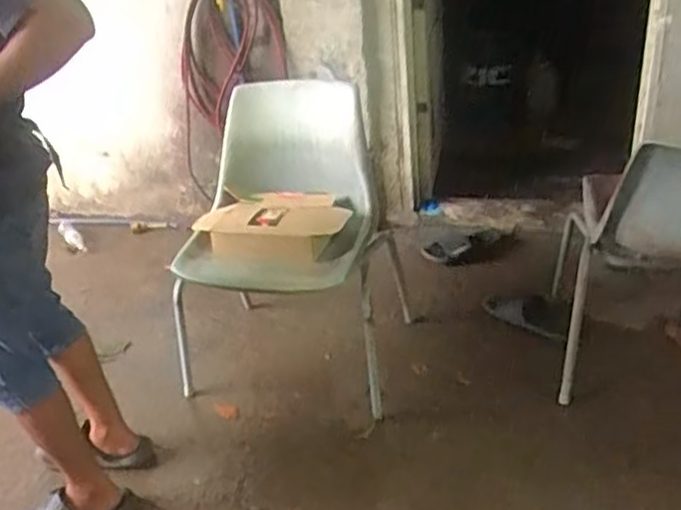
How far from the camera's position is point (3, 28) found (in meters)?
1.11

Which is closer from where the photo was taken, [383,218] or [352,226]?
[352,226]

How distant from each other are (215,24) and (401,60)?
0.61m

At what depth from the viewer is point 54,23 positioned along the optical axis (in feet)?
3.95

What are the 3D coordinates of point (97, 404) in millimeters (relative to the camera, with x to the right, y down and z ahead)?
(-581, 358, 1717)

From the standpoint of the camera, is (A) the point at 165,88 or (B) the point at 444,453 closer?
(B) the point at 444,453

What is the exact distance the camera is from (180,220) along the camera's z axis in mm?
2634

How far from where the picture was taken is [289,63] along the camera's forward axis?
2.35 meters

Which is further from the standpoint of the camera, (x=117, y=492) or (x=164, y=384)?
(x=164, y=384)

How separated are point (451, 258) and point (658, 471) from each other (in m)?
0.97

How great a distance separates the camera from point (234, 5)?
7.481 feet

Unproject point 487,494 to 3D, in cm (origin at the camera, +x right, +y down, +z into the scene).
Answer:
(32.0, 52.5, 162.4)

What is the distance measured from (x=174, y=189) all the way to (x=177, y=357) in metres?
0.84

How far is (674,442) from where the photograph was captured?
5.786 ft

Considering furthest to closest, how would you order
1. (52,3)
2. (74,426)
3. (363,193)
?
(363,193) > (74,426) > (52,3)

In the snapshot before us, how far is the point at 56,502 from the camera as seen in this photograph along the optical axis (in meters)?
1.59

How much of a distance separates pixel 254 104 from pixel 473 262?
93.3 cm

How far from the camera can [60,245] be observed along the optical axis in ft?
8.66

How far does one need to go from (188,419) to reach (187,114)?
1115mm

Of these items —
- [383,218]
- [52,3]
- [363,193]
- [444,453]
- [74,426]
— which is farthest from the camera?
[383,218]

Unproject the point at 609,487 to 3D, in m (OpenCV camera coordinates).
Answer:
(0.600, 0.520, 1.671)

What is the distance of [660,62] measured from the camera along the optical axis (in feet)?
6.40

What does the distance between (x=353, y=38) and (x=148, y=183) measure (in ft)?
3.51
